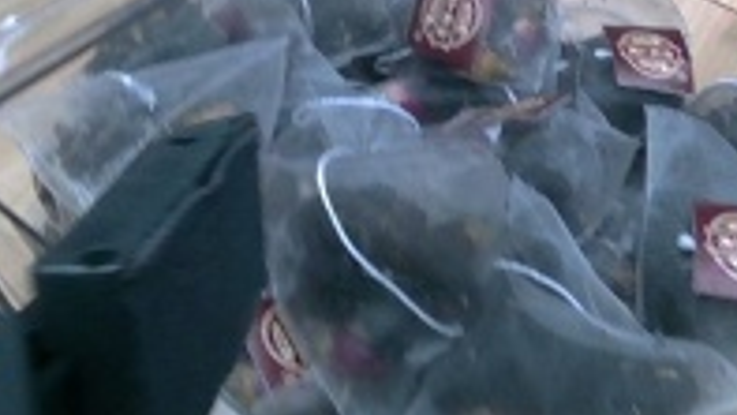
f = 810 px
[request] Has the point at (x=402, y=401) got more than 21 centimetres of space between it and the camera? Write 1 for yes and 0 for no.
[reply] 0
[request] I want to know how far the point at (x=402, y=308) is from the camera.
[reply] 13.7 centimetres.
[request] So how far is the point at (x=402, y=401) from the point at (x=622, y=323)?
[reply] 3.8 centimetres.
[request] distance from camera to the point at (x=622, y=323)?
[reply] 13.3 centimetres.
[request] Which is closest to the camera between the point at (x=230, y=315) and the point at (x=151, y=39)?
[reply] The point at (x=230, y=315).
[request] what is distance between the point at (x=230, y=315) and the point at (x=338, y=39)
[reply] 11.1 centimetres.
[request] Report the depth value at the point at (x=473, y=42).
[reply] 18.5 centimetres.
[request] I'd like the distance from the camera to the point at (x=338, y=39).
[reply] 18.8 centimetres.
